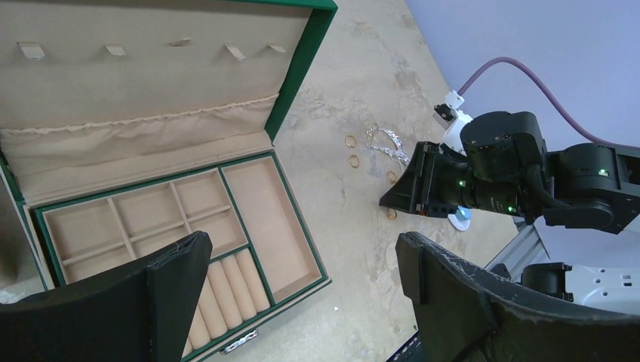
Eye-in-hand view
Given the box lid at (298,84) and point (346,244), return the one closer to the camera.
the box lid at (298,84)
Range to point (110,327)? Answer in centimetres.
7.7 centimetres
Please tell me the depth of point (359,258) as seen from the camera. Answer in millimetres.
464 millimetres
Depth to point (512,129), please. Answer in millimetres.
312 millimetres
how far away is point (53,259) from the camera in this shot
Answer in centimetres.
23.7 centimetres
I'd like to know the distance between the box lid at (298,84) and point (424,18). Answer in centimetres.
66.8 centimetres
